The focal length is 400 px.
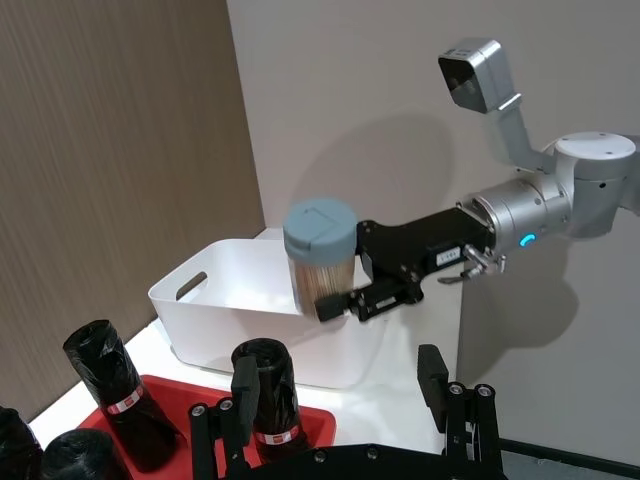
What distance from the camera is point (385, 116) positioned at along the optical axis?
2.618ft

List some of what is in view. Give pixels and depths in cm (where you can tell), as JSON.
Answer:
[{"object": "held jar", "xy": [322, 255], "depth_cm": 28.1}, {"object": "white box", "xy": [211, 301]}]

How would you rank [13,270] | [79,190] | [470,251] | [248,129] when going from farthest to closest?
1. [248,129]
2. [79,190]
3. [13,270]
4. [470,251]

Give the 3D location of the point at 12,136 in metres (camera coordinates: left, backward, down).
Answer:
(0.363, -0.458, -0.116)

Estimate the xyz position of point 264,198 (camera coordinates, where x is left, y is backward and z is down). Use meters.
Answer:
(0.143, -0.983, -0.091)

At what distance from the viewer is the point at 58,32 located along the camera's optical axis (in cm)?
50.2

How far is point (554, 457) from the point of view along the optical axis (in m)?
1.052

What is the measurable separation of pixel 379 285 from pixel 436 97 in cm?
58.6

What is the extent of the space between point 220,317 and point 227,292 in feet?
0.671

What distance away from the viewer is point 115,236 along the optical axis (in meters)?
0.596

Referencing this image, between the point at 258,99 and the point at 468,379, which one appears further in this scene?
the point at 468,379

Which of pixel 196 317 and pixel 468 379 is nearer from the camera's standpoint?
pixel 196 317

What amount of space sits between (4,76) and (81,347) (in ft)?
1.104

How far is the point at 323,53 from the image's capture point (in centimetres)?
78.6

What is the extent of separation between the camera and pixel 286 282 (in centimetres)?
66.8

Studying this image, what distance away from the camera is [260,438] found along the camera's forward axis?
0.321 metres

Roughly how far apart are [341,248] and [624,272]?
780 millimetres

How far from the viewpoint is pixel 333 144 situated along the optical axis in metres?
0.861
